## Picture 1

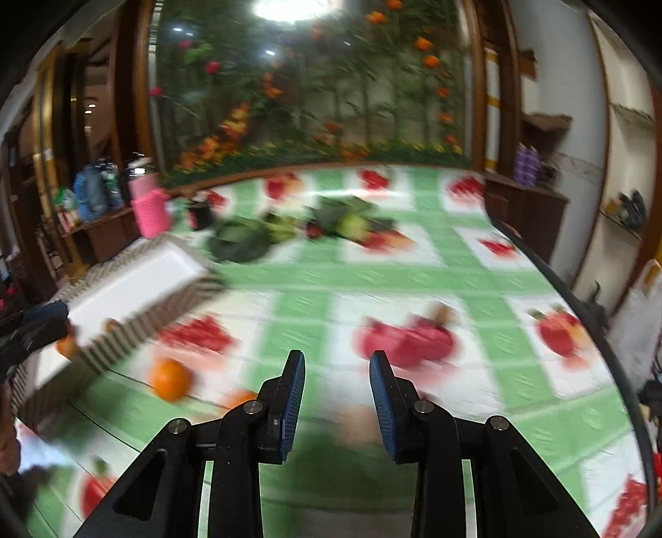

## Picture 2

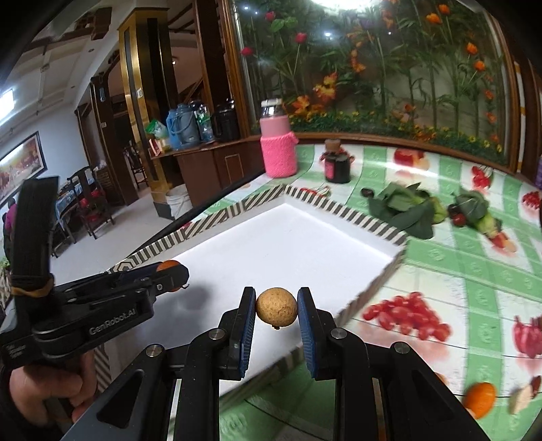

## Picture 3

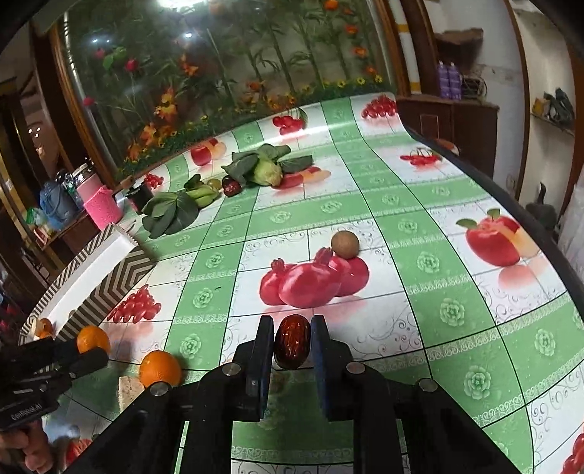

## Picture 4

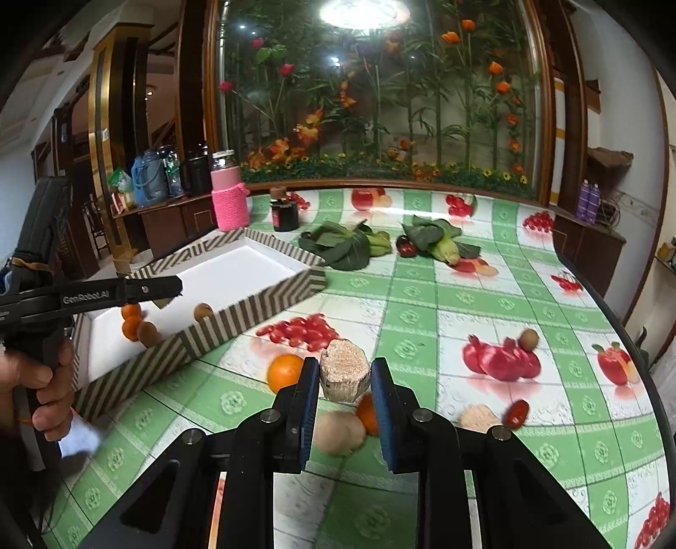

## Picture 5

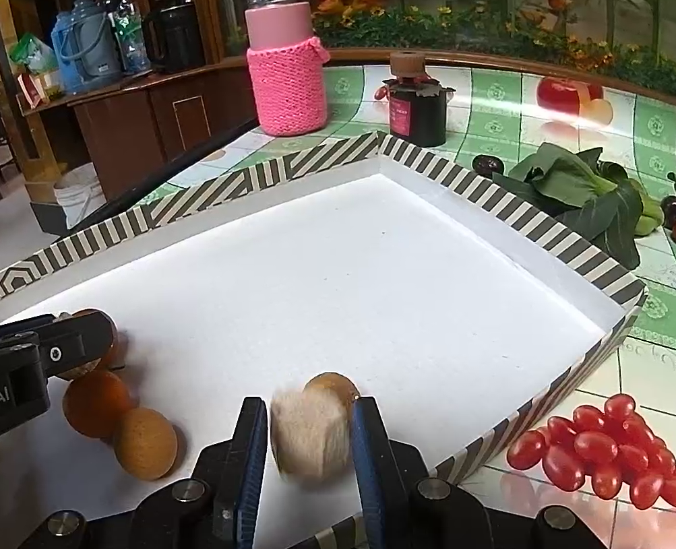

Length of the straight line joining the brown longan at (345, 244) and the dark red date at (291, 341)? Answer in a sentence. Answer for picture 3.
As the crow flies, the brown longan at (345, 244) to the dark red date at (291, 341) is 9.7 centimeters.
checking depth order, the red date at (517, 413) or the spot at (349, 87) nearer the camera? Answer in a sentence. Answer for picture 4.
Comparing the red date at (517, 413) and the spot at (349, 87), the smaller distance from the camera belongs to the red date at (517, 413).
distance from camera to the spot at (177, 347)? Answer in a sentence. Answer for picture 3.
Along the camera's viewing axis, the spot at (177, 347) is 16.2 centimeters out.
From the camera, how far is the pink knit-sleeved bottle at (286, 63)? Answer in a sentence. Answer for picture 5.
The picture puts the pink knit-sleeved bottle at (286, 63) at a depth of 38.3 centimeters.
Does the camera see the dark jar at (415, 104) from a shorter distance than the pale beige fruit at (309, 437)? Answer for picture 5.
No
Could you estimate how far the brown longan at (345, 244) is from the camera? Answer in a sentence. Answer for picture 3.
The range from the camera to the brown longan at (345, 244) is 18.4 centimeters.
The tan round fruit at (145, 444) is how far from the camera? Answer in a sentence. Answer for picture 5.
The depth of the tan round fruit at (145, 444) is 13.2 centimeters.
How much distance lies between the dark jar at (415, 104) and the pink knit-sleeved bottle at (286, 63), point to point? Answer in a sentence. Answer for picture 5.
The vector from the dark jar at (415, 104) to the pink knit-sleeved bottle at (286, 63) has a length of 13.6 centimeters.
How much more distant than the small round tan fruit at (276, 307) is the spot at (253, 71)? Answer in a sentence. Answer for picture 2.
The spot at (253, 71) sits deeper in the scene than the small round tan fruit at (276, 307), by 93.2 centimeters.
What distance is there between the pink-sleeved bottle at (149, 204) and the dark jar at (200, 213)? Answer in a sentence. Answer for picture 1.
The 3D distance between the pink-sleeved bottle at (149, 204) and the dark jar at (200, 213) comes to 14.1 centimeters.
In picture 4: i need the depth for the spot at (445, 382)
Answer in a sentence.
The depth of the spot at (445, 382) is 19.9 centimeters.
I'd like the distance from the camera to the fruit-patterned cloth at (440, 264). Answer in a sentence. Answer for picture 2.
The camera sees the fruit-patterned cloth at (440, 264) at a depth of 19.6 centimeters.
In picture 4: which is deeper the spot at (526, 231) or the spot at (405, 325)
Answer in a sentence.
As for the spot at (526, 231) and the spot at (405, 325), the farther away is the spot at (526, 231).
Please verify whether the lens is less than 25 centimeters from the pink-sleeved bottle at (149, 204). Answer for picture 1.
No
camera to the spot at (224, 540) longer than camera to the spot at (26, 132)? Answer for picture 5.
No
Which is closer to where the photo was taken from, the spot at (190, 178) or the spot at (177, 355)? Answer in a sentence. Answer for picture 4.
In the comparison between the spot at (190, 178) and the spot at (177, 355), the closer to the camera is the spot at (177, 355).
